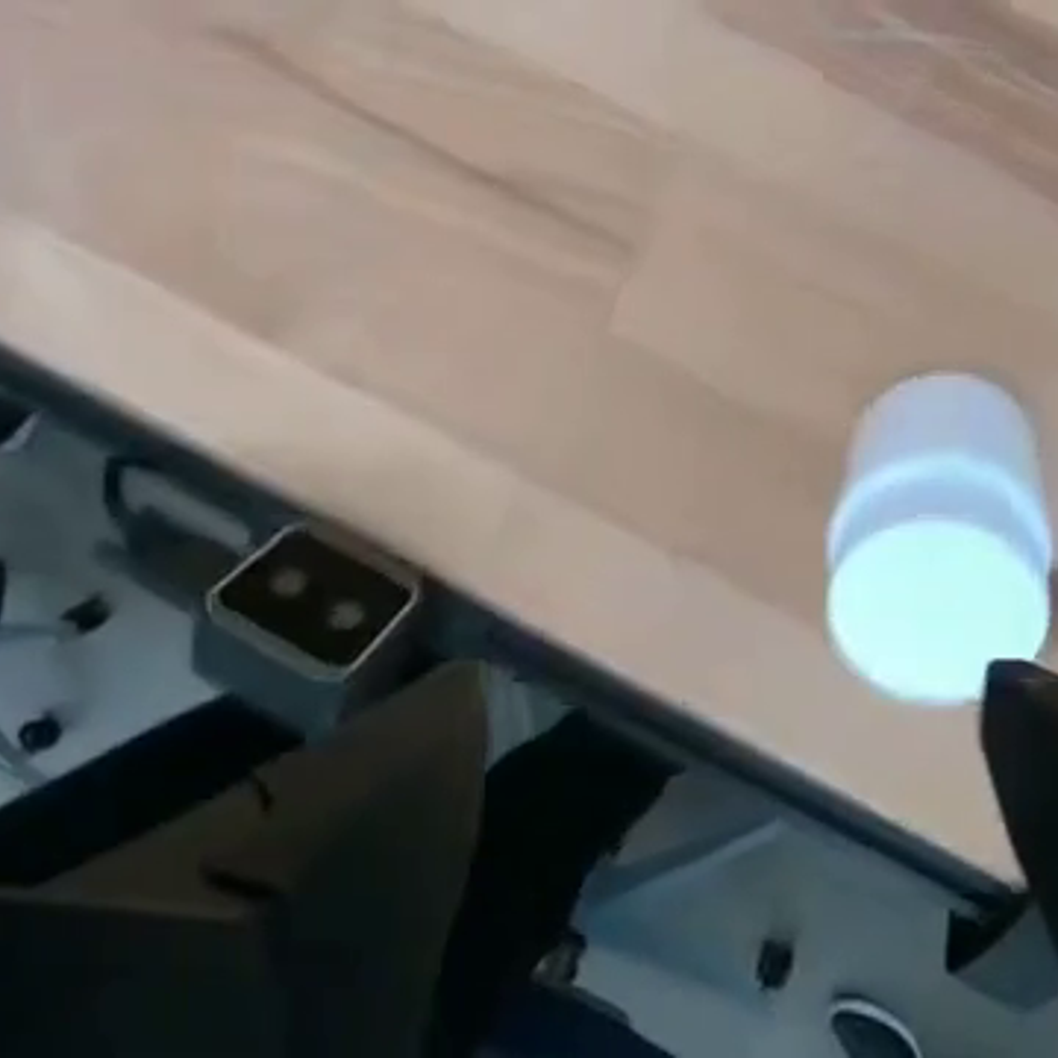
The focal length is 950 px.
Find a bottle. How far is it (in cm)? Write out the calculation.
Pixel: (938, 542)
Endpoints: (827, 539), (1053, 539)
Apparent size = 1053 - 827 = 226 px
Actual size ~ 3.7 cm
Distance = focal length * actual size / apparent size = 950 * 3.7 / 226 = 15.6 cm
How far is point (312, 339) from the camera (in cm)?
25.4
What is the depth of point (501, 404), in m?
0.24
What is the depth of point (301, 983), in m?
0.06
